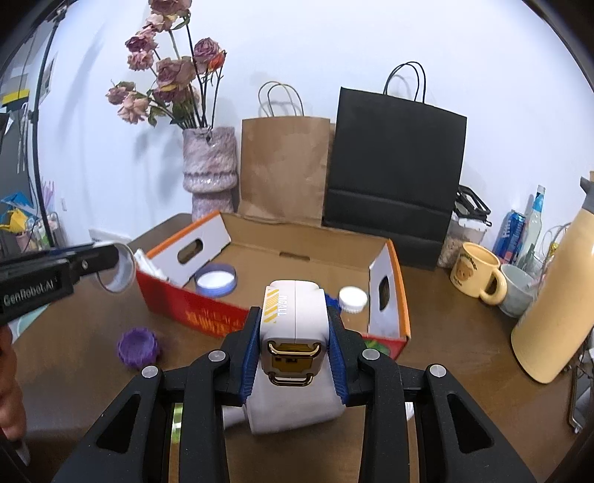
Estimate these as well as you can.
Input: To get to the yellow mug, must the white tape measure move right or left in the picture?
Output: right
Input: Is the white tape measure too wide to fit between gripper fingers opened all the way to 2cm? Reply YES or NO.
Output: YES
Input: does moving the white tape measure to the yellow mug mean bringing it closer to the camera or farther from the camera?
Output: farther
